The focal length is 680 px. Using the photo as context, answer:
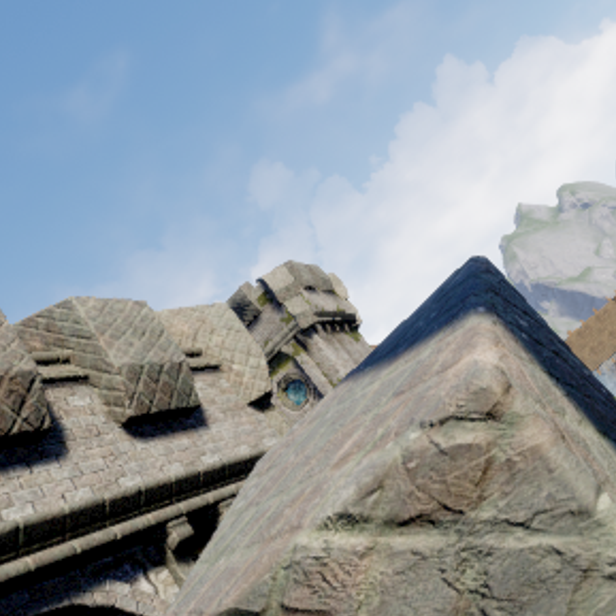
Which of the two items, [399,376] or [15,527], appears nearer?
[399,376]

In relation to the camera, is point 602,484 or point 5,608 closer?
point 602,484

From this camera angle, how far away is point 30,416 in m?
7.38

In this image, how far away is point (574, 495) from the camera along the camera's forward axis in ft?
4.10

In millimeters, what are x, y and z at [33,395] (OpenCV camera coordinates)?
(-2841, 940, 7502)

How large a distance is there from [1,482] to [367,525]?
6.43m

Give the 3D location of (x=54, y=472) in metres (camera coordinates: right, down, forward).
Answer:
(-2.63, 1.75, 7.50)

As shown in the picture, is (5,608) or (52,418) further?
(52,418)

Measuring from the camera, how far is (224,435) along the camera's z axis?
395 inches

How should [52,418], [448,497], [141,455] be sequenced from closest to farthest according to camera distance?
[448,497], [52,418], [141,455]

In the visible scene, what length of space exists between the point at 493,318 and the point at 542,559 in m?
0.67

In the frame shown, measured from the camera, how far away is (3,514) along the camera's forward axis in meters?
6.72

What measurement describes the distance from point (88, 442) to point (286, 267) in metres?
31.4

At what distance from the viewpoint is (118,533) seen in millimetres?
7543

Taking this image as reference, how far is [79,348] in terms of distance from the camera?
29.5ft

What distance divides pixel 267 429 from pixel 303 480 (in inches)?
359

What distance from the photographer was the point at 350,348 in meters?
39.0

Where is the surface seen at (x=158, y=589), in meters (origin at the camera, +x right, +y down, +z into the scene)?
(-1.65, 3.21, 7.89)

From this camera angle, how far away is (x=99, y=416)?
8.58m

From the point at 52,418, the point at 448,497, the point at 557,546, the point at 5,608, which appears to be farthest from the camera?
the point at 52,418

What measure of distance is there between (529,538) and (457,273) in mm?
1379

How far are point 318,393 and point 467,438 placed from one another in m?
35.4

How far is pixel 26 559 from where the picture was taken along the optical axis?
21.7ft
